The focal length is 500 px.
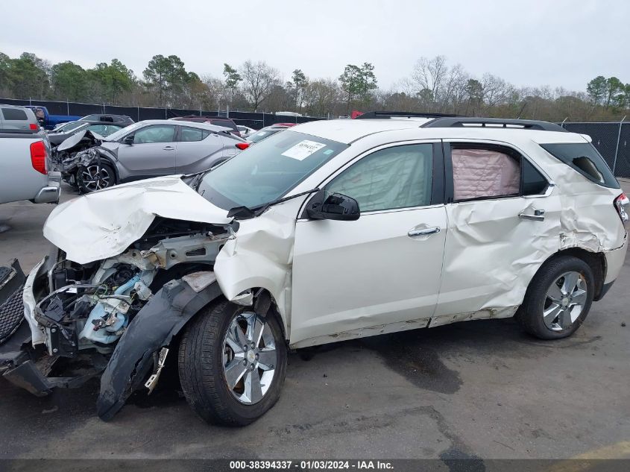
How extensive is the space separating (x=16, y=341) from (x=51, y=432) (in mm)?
626

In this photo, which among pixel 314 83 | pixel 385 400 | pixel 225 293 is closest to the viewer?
pixel 225 293

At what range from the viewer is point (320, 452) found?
9.61 feet

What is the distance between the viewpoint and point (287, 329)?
334cm

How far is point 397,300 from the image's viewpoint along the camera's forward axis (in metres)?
3.63

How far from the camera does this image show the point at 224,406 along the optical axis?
2.91 m

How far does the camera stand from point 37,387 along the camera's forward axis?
9.38ft

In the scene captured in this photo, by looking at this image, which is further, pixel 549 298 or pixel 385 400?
pixel 549 298

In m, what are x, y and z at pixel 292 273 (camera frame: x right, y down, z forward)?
(-0.14, 0.24, 3.22)

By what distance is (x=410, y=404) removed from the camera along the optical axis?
3.48 m

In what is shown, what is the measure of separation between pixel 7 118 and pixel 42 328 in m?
18.2

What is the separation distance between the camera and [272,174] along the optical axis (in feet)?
12.6

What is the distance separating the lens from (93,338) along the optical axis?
2990mm

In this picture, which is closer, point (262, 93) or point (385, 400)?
point (385, 400)

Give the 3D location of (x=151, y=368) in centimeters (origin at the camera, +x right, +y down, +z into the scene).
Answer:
(-96, 78, 295)

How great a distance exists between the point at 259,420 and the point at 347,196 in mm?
1545

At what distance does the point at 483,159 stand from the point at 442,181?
0.50 metres

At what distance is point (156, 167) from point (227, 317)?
931 cm

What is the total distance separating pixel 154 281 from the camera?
11.0 feet

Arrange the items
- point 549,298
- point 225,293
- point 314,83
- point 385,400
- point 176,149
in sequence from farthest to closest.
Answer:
point 314,83, point 176,149, point 549,298, point 385,400, point 225,293

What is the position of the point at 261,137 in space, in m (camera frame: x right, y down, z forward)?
(-1.71, -3.13, 16.03)

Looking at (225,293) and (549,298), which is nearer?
(225,293)

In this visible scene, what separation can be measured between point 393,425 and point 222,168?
2.54 metres
